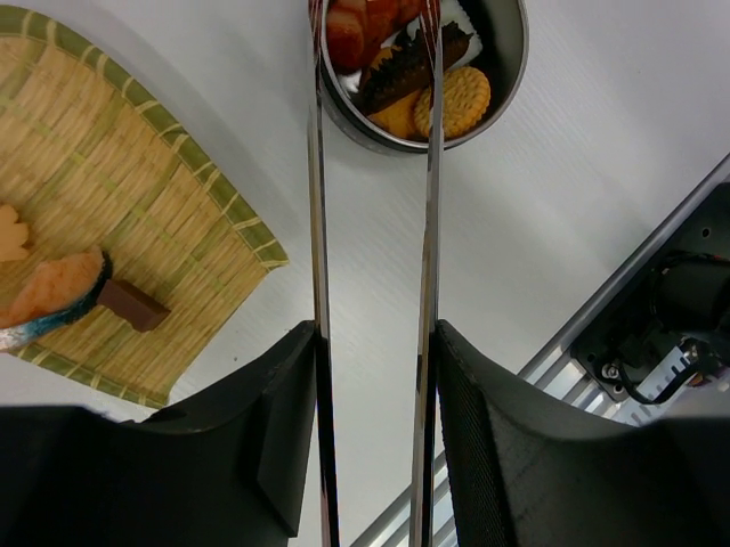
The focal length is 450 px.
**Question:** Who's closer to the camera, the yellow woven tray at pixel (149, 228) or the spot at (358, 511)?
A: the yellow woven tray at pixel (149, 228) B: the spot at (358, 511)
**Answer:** A

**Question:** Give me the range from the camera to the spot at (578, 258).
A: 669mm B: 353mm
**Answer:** B

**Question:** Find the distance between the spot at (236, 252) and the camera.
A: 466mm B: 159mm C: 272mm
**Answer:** C

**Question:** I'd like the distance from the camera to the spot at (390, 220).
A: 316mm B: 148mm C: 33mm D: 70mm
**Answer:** A

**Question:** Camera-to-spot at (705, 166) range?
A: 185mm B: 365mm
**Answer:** B

